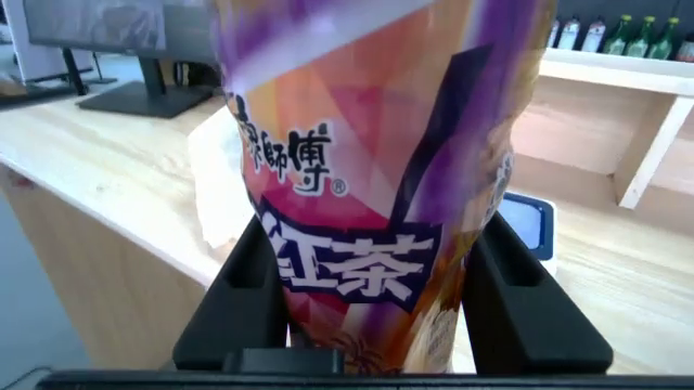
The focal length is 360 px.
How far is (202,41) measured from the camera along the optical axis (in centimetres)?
70.3

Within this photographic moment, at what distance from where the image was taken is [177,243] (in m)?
0.389

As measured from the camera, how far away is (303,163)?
0.061 metres

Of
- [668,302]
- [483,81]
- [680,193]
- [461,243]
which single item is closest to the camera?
[483,81]

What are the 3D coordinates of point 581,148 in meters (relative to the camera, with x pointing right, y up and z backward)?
(0.389, 0.076, -0.566)

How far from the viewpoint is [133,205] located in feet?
1.459

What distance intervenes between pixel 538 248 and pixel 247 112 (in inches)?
12.33

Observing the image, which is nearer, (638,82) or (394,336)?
(394,336)

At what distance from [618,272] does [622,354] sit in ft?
0.377

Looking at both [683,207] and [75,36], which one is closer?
[683,207]

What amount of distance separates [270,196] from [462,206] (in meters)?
0.037

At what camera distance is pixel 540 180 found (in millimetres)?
539

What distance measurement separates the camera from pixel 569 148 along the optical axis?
1.887 ft

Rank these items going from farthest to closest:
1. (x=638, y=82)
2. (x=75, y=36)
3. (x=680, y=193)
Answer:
(x=75, y=36)
(x=680, y=193)
(x=638, y=82)

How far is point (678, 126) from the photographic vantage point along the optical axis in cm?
40.8

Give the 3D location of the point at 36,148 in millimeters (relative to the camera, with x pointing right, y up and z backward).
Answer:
(-492, 76, -561)

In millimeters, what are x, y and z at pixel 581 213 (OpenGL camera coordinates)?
(321, -24, -467)

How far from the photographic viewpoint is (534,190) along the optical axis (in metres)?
0.513

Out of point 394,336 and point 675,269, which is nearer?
point 394,336

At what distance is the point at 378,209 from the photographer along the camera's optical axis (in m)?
0.064

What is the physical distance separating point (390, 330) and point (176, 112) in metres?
0.768

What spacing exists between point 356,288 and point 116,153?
2.024 feet

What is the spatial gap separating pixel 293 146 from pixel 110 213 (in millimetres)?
456
